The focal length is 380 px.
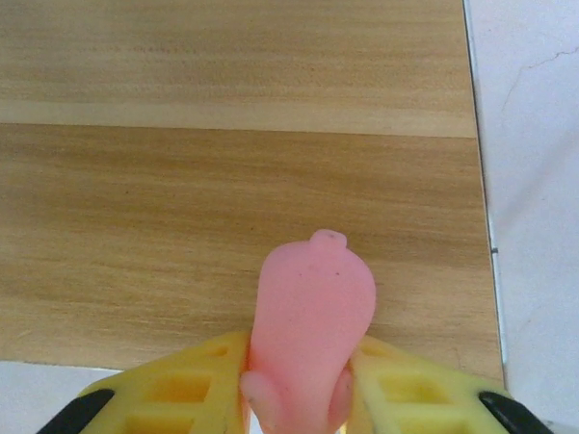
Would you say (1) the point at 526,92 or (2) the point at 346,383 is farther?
(1) the point at 526,92

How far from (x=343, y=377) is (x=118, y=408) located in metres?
0.041

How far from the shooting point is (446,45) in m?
0.136

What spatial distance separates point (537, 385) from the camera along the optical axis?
0.793 feet

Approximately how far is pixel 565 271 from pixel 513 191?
6.7cm

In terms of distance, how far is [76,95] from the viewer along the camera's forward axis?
0.423 ft

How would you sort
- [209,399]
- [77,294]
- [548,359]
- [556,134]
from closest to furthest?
[209,399] → [77,294] → [548,359] → [556,134]

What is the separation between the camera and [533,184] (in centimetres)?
28.7

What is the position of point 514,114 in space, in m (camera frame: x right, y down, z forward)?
(0.185, -0.085, 0.307)

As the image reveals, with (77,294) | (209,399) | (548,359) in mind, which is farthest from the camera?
(548,359)

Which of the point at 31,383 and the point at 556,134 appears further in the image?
the point at 556,134

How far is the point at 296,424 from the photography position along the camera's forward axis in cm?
6.9

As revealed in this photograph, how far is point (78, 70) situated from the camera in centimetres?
13.1

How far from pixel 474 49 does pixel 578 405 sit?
0.285m

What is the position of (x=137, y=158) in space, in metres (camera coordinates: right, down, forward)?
(-0.048, -0.019, 0.120)

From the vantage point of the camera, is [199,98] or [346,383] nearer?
[346,383]

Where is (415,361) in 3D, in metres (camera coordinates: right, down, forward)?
(0.025, 0.028, 0.074)

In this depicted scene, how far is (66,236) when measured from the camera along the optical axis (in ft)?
0.367

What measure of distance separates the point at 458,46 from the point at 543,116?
226 mm

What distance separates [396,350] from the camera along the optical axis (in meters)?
0.079

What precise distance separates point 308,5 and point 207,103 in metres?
0.061

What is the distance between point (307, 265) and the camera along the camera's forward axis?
0.073 metres

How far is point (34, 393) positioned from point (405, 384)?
28.4 cm
